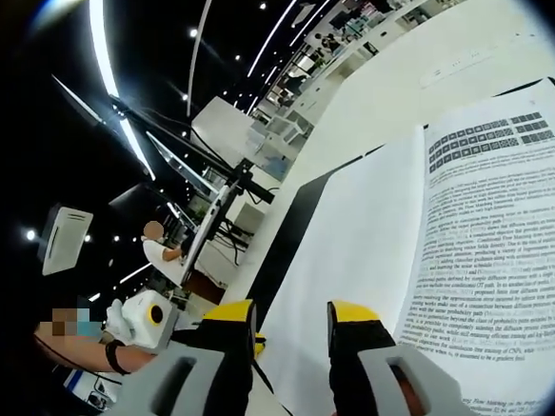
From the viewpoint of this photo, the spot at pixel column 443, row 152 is 127 millimetres away.
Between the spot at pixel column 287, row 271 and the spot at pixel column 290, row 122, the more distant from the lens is the spot at pixel column 290, row 122.
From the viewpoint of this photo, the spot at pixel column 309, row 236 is 273 millimetres away.
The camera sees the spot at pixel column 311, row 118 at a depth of 2590 millimetres.
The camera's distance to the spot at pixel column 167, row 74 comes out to 2467 millimetres.
